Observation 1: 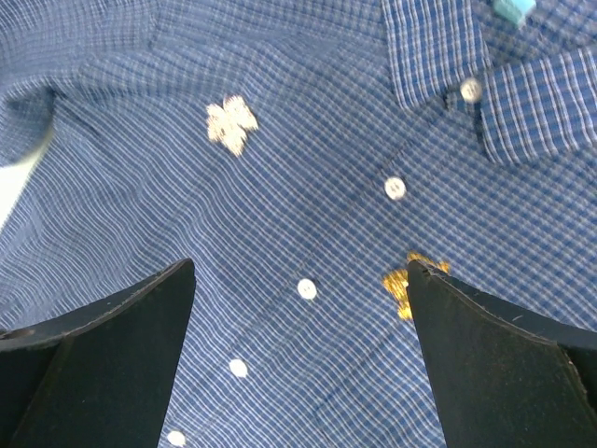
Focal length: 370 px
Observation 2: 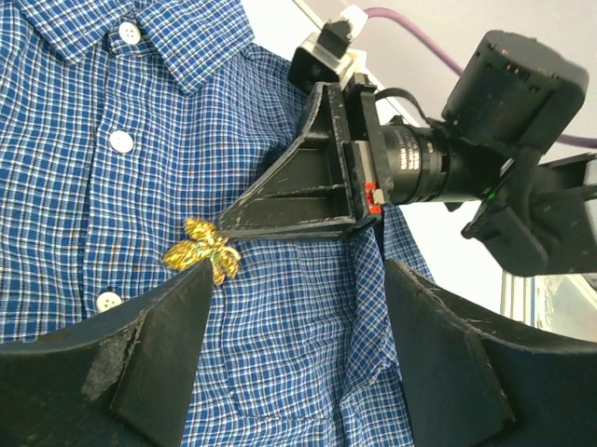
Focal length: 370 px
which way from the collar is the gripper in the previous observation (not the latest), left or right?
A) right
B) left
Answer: B
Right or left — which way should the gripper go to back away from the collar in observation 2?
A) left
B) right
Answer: B
